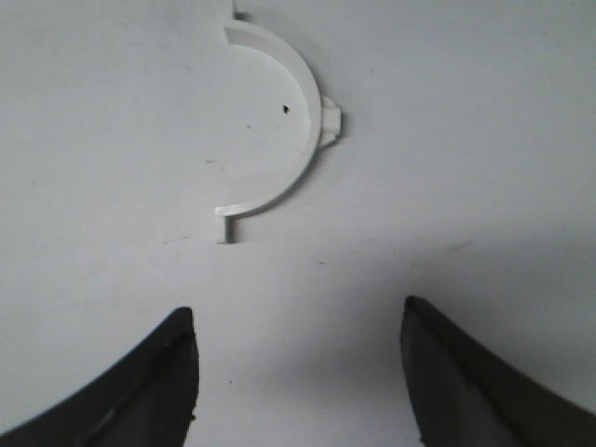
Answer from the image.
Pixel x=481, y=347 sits 8.8 cm from the camera.
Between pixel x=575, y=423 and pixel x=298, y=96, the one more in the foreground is pixel x=575, y=423.
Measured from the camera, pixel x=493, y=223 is 28.9 cm away.
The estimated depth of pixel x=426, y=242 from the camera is 28.7 cm.
